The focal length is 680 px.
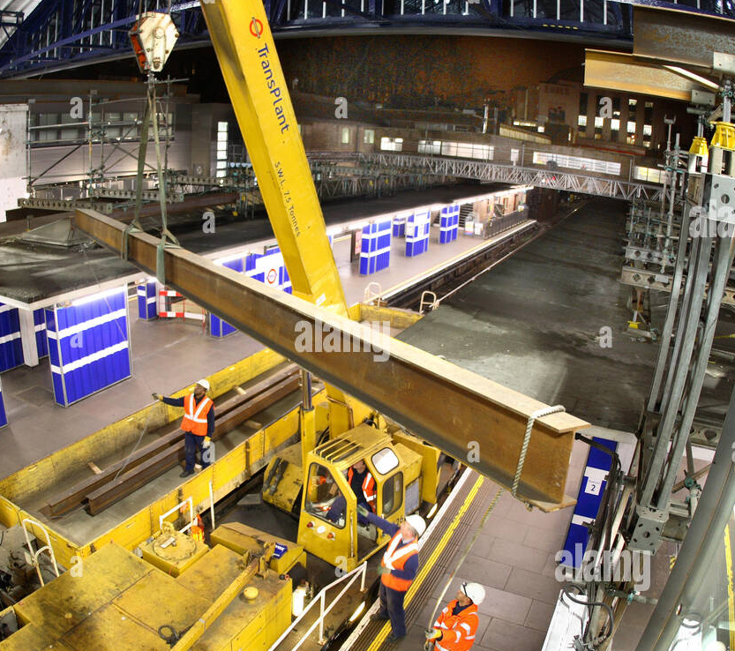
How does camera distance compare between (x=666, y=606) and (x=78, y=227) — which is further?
(x=78, y=227)

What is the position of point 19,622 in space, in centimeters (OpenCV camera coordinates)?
(-401, 342, 744)

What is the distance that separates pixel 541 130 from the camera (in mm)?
23178

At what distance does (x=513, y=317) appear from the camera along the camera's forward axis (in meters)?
11.5

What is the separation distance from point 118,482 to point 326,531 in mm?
3506

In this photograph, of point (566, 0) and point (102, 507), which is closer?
point (102, 507)

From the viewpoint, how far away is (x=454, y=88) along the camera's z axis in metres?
24.7

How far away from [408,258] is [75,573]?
20532 millimetres

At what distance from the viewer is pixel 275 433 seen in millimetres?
12816

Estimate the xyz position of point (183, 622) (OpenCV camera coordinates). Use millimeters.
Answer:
(-1889, 3039, 6663)

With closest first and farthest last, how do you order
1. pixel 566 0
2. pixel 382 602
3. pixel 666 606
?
pixel 666 606, pixel 382 602, pixel 566 0

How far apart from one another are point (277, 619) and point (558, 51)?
21846 mm

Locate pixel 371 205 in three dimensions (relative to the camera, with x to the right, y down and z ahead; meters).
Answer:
(0.12, -4.06, 23.80)

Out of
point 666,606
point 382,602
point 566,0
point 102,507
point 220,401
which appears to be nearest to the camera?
point 666,606

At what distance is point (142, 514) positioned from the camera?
33.0ft

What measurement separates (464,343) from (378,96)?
60.0 ft

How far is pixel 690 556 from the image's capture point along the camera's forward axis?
2.68 metres

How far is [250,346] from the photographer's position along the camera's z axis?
16.6 meters

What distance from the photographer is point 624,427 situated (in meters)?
7.37

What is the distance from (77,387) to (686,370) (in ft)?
38.5

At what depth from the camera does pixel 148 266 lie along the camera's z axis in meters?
8.04

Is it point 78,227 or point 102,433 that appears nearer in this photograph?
point 78,227

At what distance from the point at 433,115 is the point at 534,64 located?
4.90 metres
